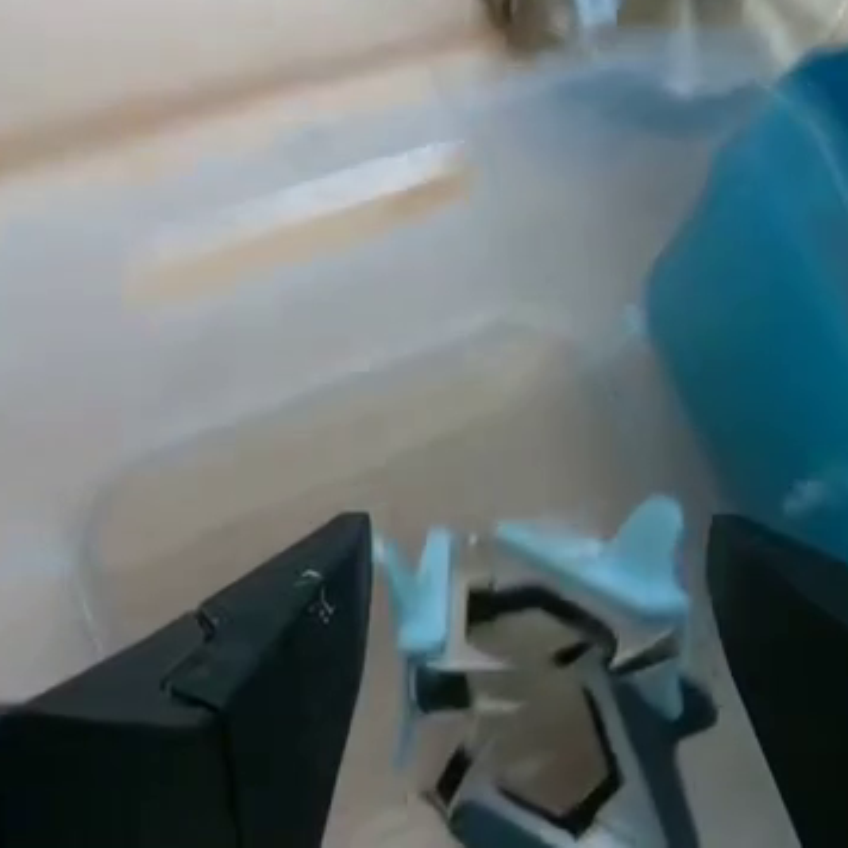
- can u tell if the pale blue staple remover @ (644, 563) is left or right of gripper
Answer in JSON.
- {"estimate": "right"}
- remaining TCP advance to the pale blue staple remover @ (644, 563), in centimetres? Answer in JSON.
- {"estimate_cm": 1.4}
